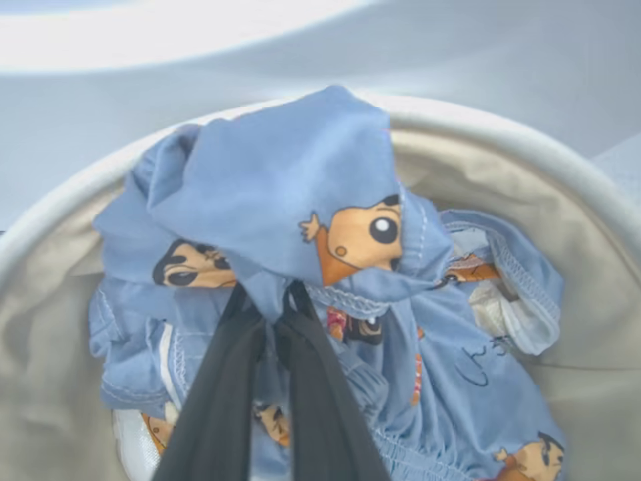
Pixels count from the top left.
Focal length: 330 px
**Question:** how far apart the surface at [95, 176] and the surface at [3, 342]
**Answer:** Approximately 0.096 m.

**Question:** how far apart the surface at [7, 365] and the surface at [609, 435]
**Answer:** Approximately 0.282 m.

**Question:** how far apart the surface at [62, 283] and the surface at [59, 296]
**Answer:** Approximately 0.007 m.

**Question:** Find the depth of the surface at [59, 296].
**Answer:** Approximately 0.161 m.

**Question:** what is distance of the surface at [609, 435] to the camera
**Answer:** Approximately 0.154 m.

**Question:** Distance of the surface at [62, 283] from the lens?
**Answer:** Approximately 0.162 m.

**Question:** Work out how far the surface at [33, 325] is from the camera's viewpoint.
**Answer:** Approximately 0.154 m.

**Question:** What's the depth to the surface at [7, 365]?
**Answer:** Approximately 0.142 m.

